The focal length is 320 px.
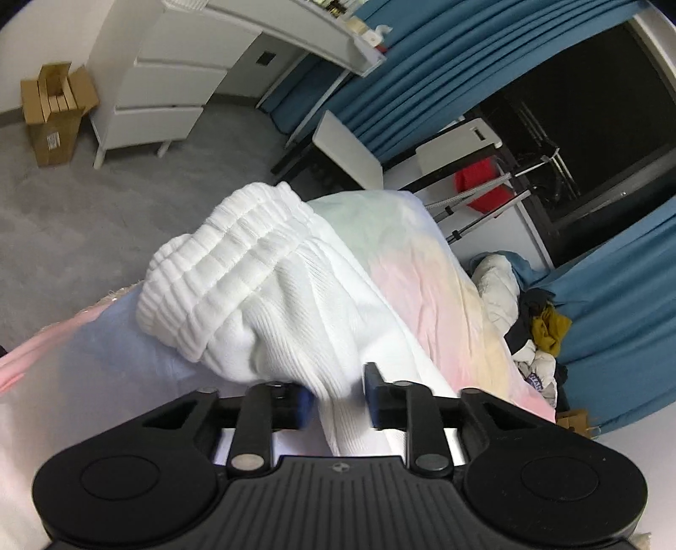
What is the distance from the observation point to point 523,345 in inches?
48.22

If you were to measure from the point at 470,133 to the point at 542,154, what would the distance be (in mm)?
355

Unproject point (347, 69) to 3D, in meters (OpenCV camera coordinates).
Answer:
(0.029, -1.108, 1.301)

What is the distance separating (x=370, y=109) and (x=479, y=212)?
848 mm

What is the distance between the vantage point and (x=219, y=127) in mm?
1386

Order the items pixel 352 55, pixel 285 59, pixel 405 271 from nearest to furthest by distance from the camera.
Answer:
pixel 405 271 → pixel 352 55 → pixel 285 59

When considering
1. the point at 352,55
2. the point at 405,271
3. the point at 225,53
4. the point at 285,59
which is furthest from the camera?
the point at 285,59

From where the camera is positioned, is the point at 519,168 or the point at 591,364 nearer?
the point at 519,168

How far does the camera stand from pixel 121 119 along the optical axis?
0.699m

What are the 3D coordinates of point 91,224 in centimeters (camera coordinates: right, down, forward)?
(-79.3, -21.5, 75.9)

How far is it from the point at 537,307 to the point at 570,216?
2.209ft

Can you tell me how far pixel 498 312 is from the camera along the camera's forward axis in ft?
4.025

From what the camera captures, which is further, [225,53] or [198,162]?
[198,162]

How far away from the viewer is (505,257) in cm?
150.1

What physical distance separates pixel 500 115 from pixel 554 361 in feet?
4.448

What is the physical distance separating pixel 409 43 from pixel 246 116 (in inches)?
40.70

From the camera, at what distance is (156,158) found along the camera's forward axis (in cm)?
103.7

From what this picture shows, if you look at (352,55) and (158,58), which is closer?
(158,58)

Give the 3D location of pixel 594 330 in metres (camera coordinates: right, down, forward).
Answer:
(1.526, 0.232, 1.454)

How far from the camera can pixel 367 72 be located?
142.2 cm

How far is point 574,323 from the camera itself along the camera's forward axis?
59.13 inches

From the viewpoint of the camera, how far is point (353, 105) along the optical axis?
161.9 centimetres

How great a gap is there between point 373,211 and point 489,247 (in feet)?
4.562
